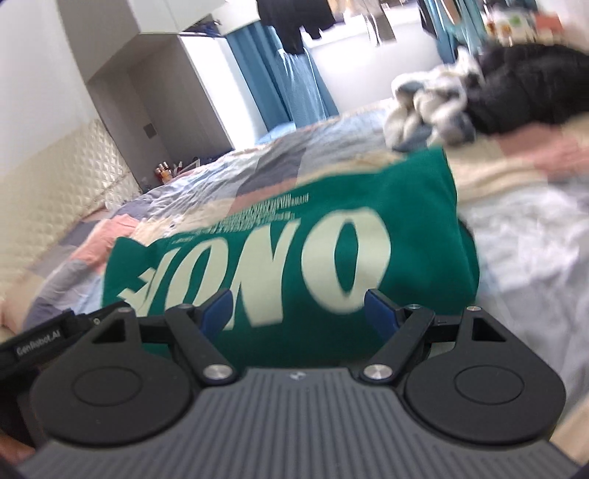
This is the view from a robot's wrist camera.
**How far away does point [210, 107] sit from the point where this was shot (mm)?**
1421 mm or so.

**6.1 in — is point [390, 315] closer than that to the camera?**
Yes

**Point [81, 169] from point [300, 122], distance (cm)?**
About 124.0 cm apart.

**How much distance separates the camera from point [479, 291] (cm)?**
Roughly 22.2 cm from the viewpoint.

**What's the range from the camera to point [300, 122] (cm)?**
I'd estimate 155.8 cm.

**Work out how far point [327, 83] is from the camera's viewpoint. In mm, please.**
Around 2003 mm.

